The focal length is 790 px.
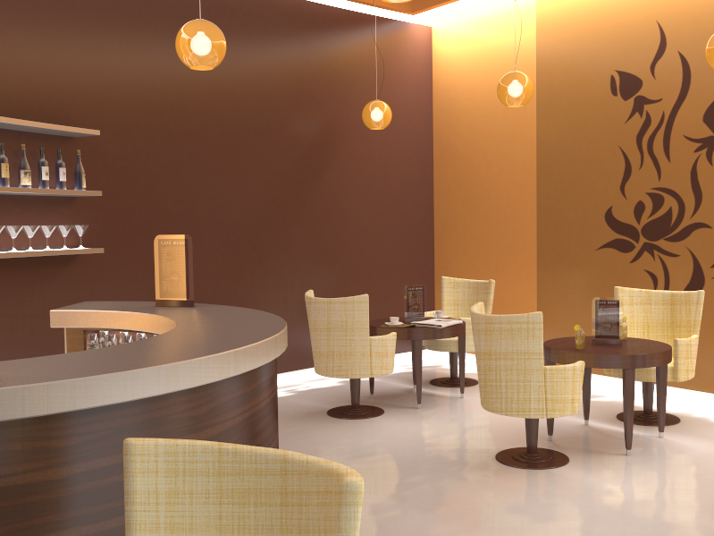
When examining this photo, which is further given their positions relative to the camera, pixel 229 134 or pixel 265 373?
pixel 229 134

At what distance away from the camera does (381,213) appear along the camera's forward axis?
28.5 ft

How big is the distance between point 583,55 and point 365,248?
2.94 meters

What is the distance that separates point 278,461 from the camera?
79.1 inches

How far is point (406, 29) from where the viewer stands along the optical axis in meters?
8.82

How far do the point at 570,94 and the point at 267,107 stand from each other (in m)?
2.92

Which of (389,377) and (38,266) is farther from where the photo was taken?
(389,377)

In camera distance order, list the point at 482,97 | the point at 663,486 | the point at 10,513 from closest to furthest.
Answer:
1. the point at 10,513
2. the point at 663,486
3. the point at 482,97

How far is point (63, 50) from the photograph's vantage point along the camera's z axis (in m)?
5.90

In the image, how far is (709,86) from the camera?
647 cm

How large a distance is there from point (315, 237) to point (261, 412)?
4.88 meters

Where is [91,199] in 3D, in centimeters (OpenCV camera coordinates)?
(-204, -53, 616)

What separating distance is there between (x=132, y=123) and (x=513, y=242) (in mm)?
3974

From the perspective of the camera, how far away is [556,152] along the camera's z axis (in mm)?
7746

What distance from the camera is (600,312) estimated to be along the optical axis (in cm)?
562

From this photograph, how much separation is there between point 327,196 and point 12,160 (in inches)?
133

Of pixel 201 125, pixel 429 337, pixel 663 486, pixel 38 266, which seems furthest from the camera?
pixel 201 125

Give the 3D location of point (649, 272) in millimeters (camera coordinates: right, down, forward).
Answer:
(2600, 40, 6993)

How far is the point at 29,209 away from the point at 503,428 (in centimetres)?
380

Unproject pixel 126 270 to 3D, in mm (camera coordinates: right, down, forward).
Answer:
(-1866, 22, 6463)

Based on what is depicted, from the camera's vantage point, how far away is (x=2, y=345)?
5444mm

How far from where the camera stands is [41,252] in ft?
17.8

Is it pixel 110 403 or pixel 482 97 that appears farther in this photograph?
pixel 482 97
